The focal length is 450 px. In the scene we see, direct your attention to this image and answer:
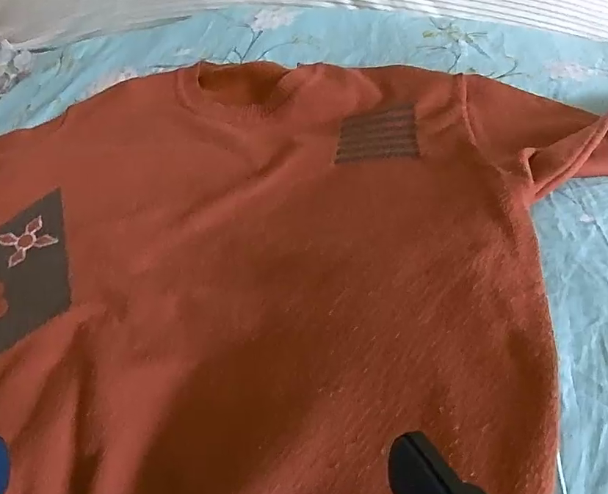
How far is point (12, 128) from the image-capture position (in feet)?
1.73

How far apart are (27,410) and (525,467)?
265mm

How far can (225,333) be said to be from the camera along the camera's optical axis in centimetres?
25.2

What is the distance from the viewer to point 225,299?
27.4 centimetres

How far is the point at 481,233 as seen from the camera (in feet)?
0.87

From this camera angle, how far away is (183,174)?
386 millimetres

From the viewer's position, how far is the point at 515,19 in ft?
1.83

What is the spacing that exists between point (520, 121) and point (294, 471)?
0.35 meters

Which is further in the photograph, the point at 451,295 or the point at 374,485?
the point at 451,295

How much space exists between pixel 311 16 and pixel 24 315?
0.54 m

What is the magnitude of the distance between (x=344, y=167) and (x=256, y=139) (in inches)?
3.93

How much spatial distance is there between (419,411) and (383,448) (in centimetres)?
2.4

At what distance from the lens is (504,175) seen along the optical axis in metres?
0.30

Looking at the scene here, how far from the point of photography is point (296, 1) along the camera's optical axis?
610mm

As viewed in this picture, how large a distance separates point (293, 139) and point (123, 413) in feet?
0.93

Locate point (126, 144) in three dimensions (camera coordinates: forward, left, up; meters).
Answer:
(0.428, 0.174, 0.108)

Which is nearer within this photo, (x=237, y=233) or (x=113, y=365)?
(x=113, y=365)

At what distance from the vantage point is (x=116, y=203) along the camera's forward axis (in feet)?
1.19

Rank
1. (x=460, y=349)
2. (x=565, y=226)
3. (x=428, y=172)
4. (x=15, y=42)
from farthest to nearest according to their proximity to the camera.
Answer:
(x=15, y=42) > (x=428, y=172) > (x=565, y=226) > (x=460, y=349)

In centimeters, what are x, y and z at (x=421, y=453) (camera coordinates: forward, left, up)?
(9.5, -2.9, -4.6)

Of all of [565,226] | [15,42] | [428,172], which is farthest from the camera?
[15,42]

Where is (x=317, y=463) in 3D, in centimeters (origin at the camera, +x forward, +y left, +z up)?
(17.9, -0.9, -9.1)

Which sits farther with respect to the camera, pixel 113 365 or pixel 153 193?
pixel 153 193
